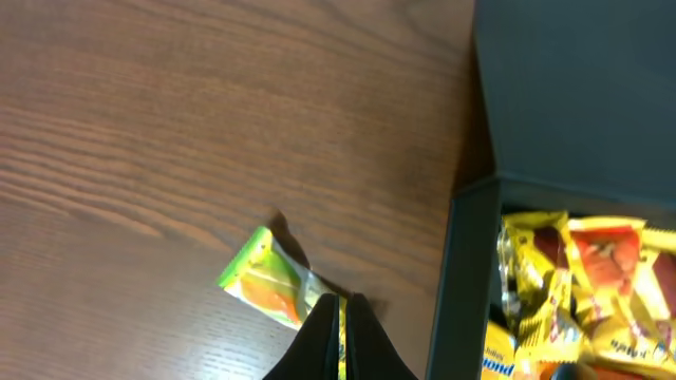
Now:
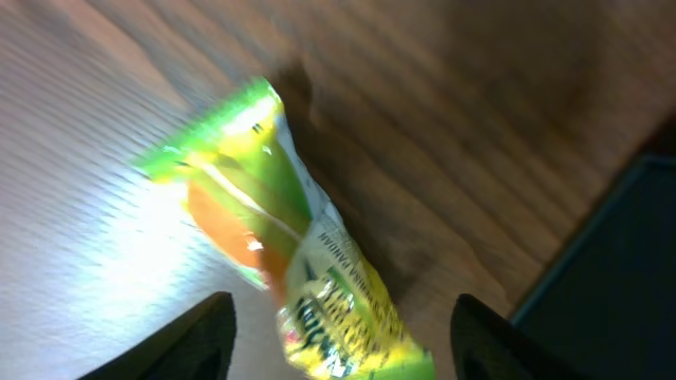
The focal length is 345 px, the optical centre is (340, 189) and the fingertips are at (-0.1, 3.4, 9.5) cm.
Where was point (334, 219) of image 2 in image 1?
[312, 277]
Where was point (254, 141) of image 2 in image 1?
[263, 252]
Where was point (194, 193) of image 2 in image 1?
[244, 284]
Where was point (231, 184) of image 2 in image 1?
[257, 271]
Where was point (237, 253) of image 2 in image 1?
[271, 305]
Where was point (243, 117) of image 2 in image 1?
[256, 244]
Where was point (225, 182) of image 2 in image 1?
[257, 273]
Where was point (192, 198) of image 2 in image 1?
[244, 288]
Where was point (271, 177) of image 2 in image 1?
[272, 263]
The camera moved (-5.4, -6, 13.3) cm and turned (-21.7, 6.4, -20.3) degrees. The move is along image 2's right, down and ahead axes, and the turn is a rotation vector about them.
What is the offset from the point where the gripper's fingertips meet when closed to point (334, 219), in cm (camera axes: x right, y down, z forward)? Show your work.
Same point in image 1: (312, 277)
Lens distortion: small
Without the rotation = (312, 277) rotated by (21.7, -6.4, 20.3) degrees = (268, 125)
Shift in y = 125 − 219 = -94 px
Pixels from centre = 125 − 189 = -64 px
Depth = (focal length × move down − pixels from centre × move ahead) / shift = (345 × (-6) − (-64) × 13.3) / (-94) = (-2070 − (-851.2)) / (-94) = -1218.8 / (-94) = 13.0 cm
Right of the camera = (x − centre x) × depth / focal length = (334 − 340) × 13.0 / 345 = -0.2 cm
Down from the camera = (y − centre y) × depth / focal length = (219 − 189) × 13.0 / 345 = 1.1 cm
From the fingertips = (right, down, depth) − fingertips = (-0.2, 1.1, 13.0) − (-0.1, 3.4, 9.5) = (-0.1, -2.3, 3.5) cm
Between the fingers? no
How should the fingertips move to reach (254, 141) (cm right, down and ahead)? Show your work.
Same point in image 1: (263, 252)
Lens distortion: small
Without the rotation = (263, 252) rotated by (21.7, -6.4, 20.3) degrees = (225, 82)
Shift in y = 82 − 141 = -59 px
Pixels from centre = 82 − 189 = -107 px
Depth = (focal length × move down − pixels from centre × move ahead) / shift = (345 × (-6) − (-107) × 13.3) / (-59) = (-2070 − (-1423.1)) / (-59) = -646.9 / (-59) = 11.0 cm
Right of the camera = (x − centre x) × depth / focal length = (254 − 340) × 11.0 / 345 = -2.7 cm
Down from the camera = (y − centre y) × depth / focal length = (141 − 189) × 11.0 / 345 = -1.5 cm
From the fingertips = (right, down, depth) − fingertips = (-2.7, -1.5, 11.0) − (-0.1, 3.4, 9.5) = (-2.6, -4.9, 1.5) cm
Between the fingers? no
